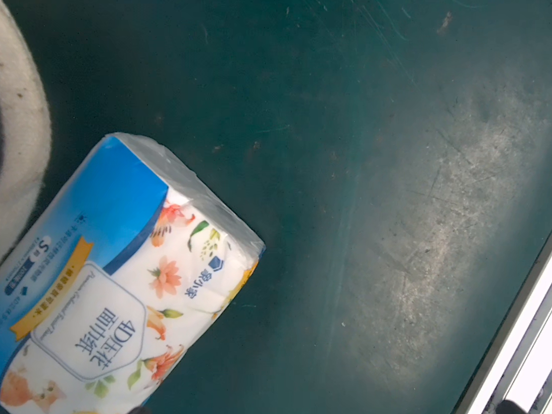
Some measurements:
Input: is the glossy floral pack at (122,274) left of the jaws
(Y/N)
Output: Y
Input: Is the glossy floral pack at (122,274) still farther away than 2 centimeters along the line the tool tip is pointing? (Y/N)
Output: Y
